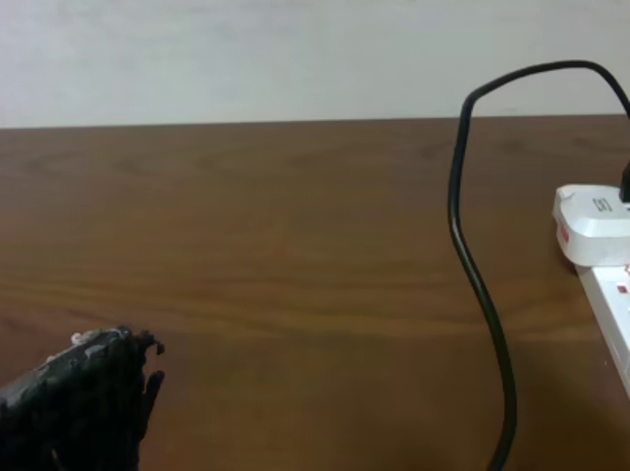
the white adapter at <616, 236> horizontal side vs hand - Right.
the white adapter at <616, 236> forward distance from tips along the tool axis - 8.4 inches.
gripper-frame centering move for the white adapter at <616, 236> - Right: 5.8 inches and down: 3.7 inches.
